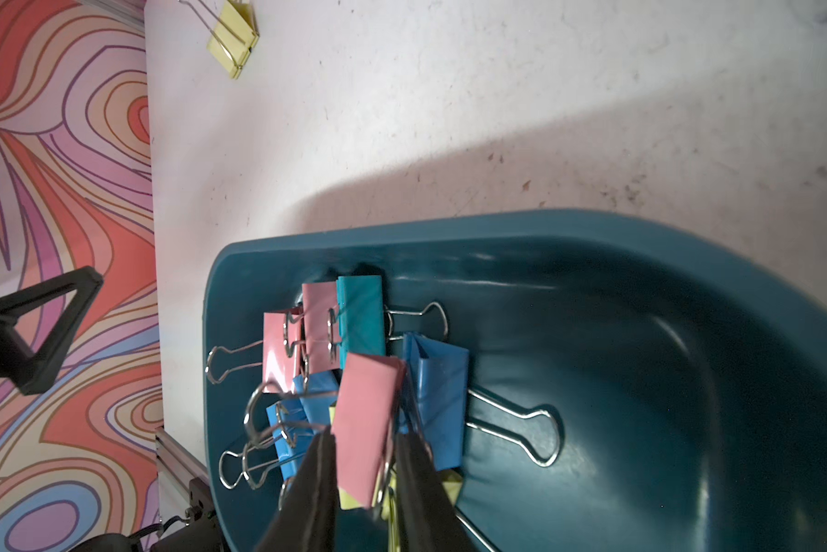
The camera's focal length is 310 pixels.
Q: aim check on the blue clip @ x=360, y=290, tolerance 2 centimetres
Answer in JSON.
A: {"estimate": true}
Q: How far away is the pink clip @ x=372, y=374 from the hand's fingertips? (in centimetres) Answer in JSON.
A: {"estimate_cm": 3.0}
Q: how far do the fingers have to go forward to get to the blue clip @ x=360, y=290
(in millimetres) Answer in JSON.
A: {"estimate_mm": 87}
